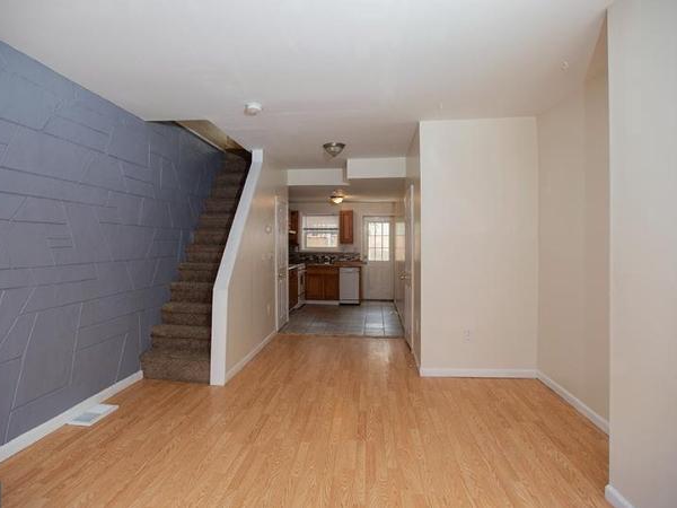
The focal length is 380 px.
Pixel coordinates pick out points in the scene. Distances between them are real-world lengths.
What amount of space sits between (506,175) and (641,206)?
6.83ft

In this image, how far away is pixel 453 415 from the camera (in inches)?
114

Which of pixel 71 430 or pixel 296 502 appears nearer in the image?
pixel 296 502

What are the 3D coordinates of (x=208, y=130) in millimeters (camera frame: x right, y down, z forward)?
(-1713, -1618, 4911)

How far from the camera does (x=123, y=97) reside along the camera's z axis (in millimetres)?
2960

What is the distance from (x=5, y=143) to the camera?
2.16 metres

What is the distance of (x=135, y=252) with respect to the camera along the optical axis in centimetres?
351

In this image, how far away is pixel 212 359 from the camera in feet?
11.4

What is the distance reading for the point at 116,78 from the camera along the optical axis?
2.61 metres

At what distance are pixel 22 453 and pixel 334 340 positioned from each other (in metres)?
3.44

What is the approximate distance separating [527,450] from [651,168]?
1.76 m

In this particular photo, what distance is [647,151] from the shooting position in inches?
65.4

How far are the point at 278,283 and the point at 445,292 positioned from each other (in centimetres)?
265

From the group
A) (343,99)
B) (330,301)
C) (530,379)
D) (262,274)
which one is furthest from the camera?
(330,301)

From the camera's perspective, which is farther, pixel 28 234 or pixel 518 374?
pixel 518 374

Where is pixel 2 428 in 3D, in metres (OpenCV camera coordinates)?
(-1.99, 1.03, 2.18)

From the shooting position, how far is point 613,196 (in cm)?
188

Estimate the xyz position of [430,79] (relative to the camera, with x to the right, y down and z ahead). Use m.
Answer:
(0.65, -1.24, 2.73)

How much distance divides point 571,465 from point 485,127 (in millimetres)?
2819

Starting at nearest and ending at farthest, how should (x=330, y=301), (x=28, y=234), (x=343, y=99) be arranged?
(x=28, y=234)
(x=343, y=99)
(x=330, y=301)

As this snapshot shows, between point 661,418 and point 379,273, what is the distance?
7.59 m

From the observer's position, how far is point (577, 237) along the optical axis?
3.06m

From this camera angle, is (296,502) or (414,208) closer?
(296,502)
